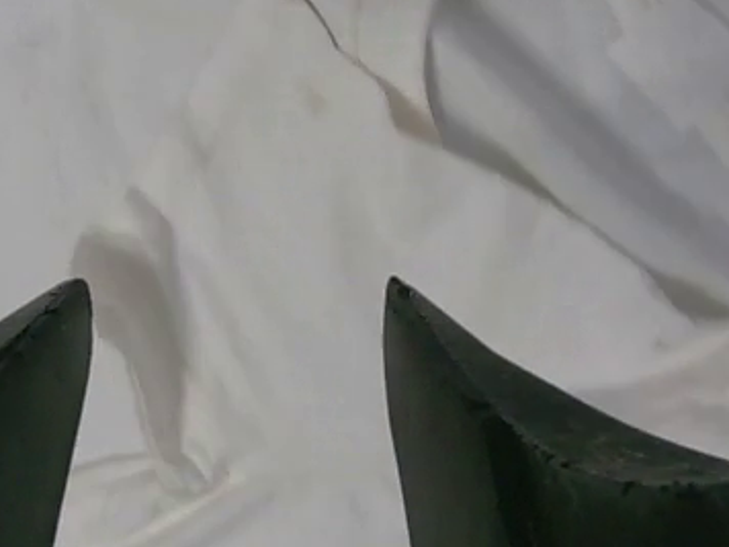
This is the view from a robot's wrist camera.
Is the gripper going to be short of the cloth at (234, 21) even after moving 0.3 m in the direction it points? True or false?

false

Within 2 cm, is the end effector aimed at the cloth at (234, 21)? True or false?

false

